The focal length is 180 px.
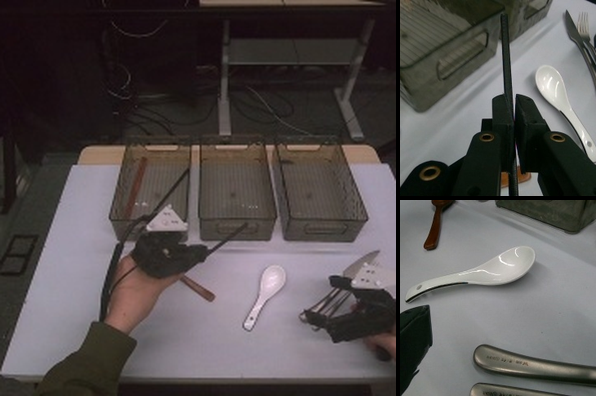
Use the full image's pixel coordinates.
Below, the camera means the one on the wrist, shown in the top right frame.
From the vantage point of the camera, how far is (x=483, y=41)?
8.76 inches

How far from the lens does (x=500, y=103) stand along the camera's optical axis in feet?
0.308

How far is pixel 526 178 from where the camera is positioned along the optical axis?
0.583 ft

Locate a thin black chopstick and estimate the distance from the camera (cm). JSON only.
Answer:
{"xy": [506, 57], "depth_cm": 11.8}

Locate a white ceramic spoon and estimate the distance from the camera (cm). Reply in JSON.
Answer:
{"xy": [563, 98], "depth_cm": 23.6}

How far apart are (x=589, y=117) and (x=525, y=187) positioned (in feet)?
0.428

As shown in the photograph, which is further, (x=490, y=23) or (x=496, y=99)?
(x=490, y=23)

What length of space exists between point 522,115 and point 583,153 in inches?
1.19

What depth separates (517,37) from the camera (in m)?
0.308

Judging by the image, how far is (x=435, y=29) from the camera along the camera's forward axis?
290 millimetres

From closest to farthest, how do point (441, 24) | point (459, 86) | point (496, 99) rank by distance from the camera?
1. point (496, 99)
2. point (459, 86)
3. point (441, 24)

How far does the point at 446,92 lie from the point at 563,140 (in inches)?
6.93

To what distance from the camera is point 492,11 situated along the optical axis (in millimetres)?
250

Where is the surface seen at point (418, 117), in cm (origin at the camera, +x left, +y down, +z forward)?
(9.2, 2.2, 20.1)

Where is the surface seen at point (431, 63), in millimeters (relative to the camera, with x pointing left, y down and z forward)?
(62, -32, 163)

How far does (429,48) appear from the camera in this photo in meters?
0.264

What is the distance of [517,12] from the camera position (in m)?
0.254

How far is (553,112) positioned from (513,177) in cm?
16.6

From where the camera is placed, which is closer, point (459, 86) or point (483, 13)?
point (459, 86)
